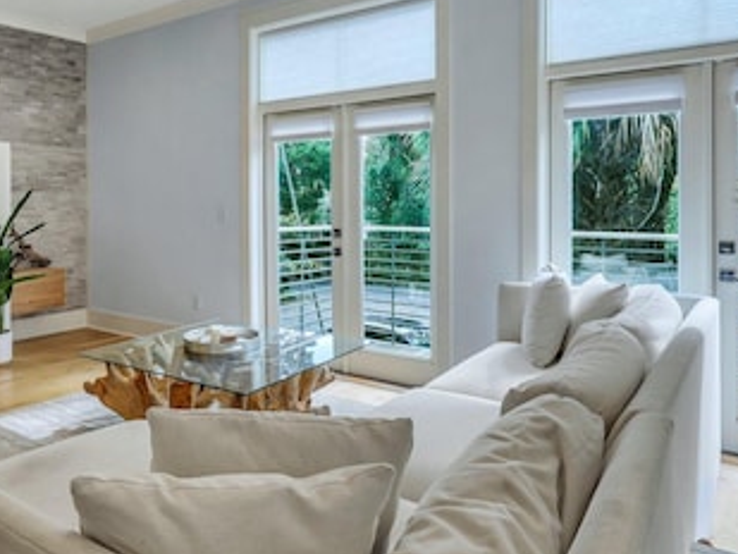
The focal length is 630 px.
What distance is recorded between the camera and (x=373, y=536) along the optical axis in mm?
1021

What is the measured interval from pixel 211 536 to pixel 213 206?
4.39 m

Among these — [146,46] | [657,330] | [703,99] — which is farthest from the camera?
[146,46]

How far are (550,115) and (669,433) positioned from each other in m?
2.74

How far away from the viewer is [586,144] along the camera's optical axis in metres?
3.81

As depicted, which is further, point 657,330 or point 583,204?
point 583,204

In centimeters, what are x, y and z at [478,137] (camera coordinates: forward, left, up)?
(394, -62, 86)

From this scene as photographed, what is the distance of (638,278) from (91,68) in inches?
194

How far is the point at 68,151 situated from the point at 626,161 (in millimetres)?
4668

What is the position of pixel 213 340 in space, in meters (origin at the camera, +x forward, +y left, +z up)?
(3.16, 0.80, -0.31)

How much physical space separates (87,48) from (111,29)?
44 cm

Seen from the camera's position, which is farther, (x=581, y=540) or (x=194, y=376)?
(x=194, y=376)

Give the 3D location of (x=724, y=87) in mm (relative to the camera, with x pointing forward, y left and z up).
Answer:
(3444, -1685, 960)

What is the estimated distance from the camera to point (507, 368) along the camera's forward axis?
3.12m

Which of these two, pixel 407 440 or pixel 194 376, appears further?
pixel 194 376

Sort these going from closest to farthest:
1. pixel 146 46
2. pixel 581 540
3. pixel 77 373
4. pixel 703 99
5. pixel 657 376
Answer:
pixel 581 540
pixel 657 376
pixel 703 99
pixel 77 373
pixel 146 46

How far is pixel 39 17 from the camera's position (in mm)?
5039

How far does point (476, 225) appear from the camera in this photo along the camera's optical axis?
4.00m

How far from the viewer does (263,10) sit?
4.58 metres

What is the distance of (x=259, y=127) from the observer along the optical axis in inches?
190

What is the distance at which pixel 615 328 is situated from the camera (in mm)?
2077

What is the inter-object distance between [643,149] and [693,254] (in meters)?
0.58

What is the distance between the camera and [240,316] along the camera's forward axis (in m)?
4.96
